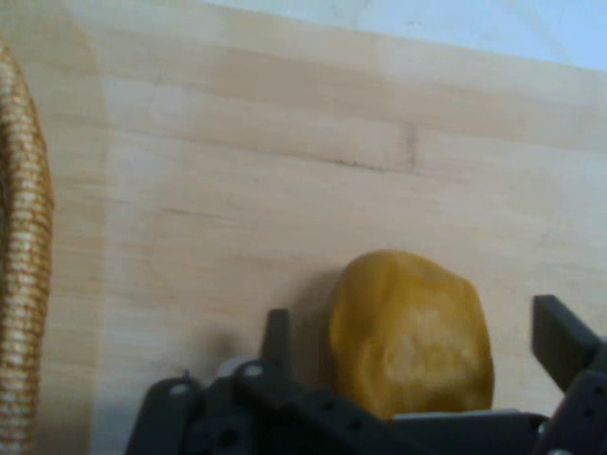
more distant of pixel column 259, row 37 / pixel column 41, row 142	pixel column 259, row 37
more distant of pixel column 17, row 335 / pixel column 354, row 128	pixel column 354, row 128
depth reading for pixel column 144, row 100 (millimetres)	239
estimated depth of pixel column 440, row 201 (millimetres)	246
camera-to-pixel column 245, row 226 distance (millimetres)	229
